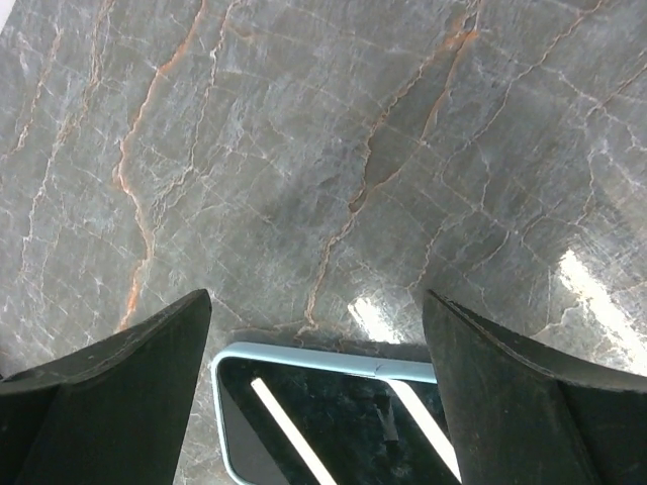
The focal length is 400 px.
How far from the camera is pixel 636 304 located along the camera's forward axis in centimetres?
12.8

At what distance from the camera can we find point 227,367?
184mm

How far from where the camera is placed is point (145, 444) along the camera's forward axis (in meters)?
0.093

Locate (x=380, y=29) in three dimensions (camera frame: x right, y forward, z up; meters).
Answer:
(0.021, 0.138, 0.075)

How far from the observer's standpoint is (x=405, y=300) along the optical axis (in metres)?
0.157

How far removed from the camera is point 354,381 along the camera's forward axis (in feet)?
0.527

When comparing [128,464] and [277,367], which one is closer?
[128,464]

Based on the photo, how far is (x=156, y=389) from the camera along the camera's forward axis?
10.0cm

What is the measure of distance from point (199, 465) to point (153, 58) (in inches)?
8.56

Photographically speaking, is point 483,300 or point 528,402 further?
point 483,300

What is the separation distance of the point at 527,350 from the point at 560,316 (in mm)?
62

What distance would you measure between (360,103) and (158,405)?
0.388ft

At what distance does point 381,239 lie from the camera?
0.155m

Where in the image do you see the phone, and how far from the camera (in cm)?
(334, 435), 17.1 cm

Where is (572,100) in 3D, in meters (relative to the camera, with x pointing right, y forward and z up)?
(0.078, 0.122, 0.044)

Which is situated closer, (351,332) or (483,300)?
(483,300)

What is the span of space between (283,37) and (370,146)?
0.054m

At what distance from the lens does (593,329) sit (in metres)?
0.134
